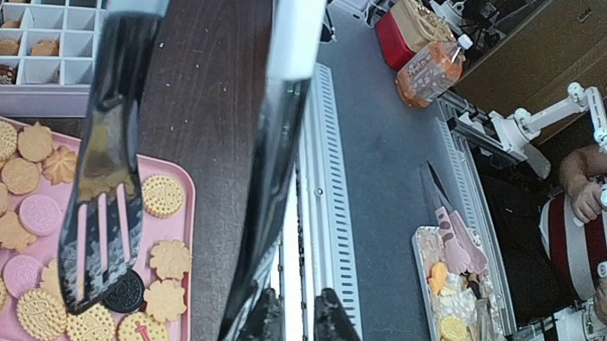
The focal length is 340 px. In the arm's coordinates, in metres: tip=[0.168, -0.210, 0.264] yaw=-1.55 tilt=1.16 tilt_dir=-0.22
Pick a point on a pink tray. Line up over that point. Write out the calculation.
Pink tray: at (45, 247)
Spot straight below the gripper: (170, 330)
Gap right in the image ≈ -0.135 m
Gap up in the image ≈ 0.048 m
Image right, in the arm's axes = (cos(yaw), sin(yaw)) = (cos(-1.55), sin(-1.55)) = (0.021, -1.000)
Image up, in the arm's axes = (-sin(yaw), cos(yaw)) = (1.000, 0.021)
Move = gap right × image right + gap up × image up = -0.135 × (0.021, -1.000) + 0.048 × (1.000, 0.021) = (0.045, 0.136) m
New position = tip + move = (0.168, -0.210) + (0.045, 0.136) = (0.213, -0.074) m
Distance to move = √(0.045² + 0.136²) = 0.143 m
Lined up before the move (within 0.02 m)? 0.143 ≥ 0.02, so no
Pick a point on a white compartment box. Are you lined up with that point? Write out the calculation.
White compartment box: at (59, 22)
Spot straight below the gripper: (170, 330)
Gap right in the image ≈ -0.233 m
Gap up in the image ≈ 0.305 m
Image right, in the arm's axes = (cos(yaw), sin(yaw)) = (cos(-1.55), sin(-1.55)) = (0.021, -1.000)
Image up, in the arm's axes = (-sin(yaw), cos(yaw)) = (1.000, 0.021)
Move = gap right × image right + gap up × image up = -0.233 × (0.021, -1.000) + 0.305 × (1.000, 0.021) = (0.300, 0.239) m
New position = tip + move = (0.168, -0.210) + (0.300, 0.239) = (0.468, 0.029) m
Distance to move = √(0.300² + 0.239²) = 0.384 m
Lined up (within 0.02 m)? 0.384 ≥ 0.02, so no
